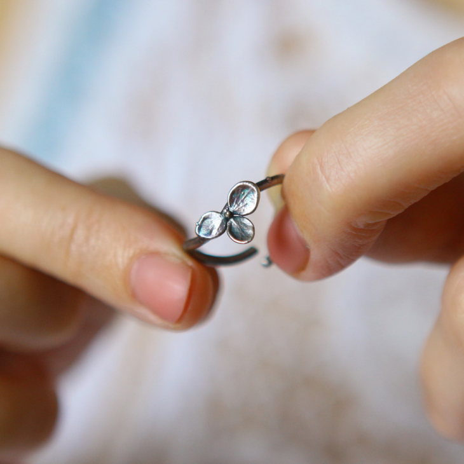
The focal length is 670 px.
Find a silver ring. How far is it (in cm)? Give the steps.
Position in the image: (231, 222)
Edges: (199, 260), (278, 174)
Size in pixels = √((278 - 199)² + (260 - 174)²) = 117 px
True size ≈ 1.9 cm
Depth = focal length × true size / size in pixels = 670 × 1.9 / 117 = 10.9 cm
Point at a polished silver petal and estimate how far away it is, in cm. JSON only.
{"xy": [243, 198], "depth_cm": 10.9}
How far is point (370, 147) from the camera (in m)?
0.100
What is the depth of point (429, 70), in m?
0.098
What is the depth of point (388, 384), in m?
0.163
